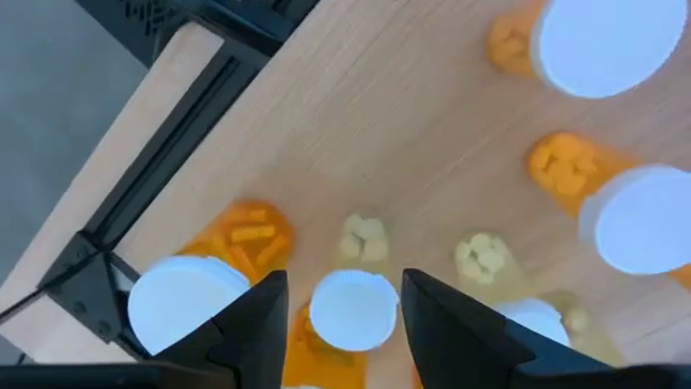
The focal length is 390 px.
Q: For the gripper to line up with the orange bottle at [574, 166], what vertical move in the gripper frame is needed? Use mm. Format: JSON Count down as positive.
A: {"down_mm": -26}
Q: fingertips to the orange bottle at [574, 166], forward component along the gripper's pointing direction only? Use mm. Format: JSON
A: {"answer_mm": 43}
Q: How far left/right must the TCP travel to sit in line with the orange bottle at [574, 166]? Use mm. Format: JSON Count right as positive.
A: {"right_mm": 87}
